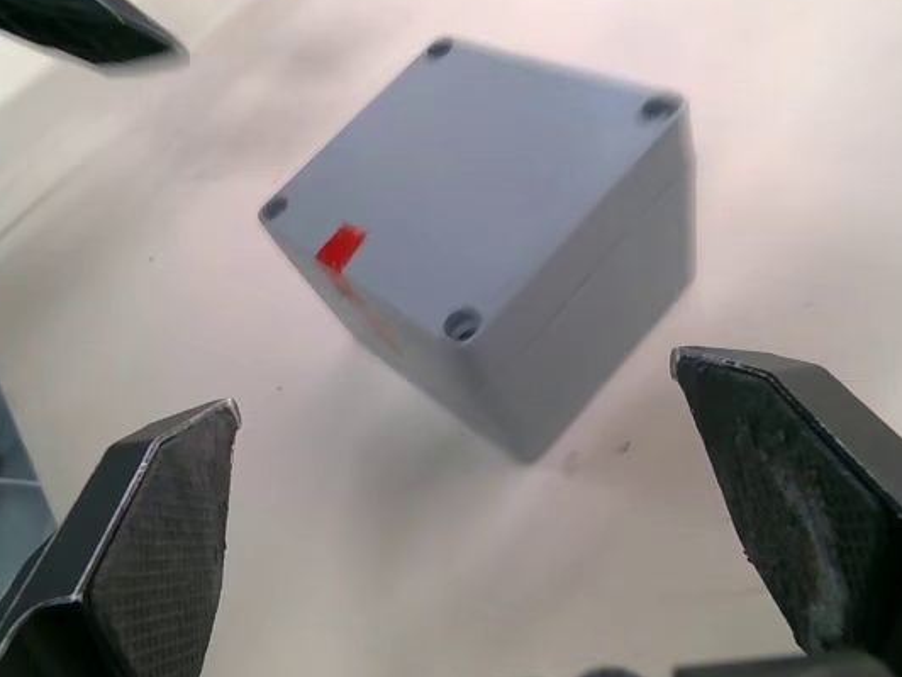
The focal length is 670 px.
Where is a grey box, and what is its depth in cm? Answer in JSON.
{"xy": [517, 192], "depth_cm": 13.9}
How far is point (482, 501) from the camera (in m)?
0.165
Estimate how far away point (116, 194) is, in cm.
30.6
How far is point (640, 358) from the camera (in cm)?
17.1
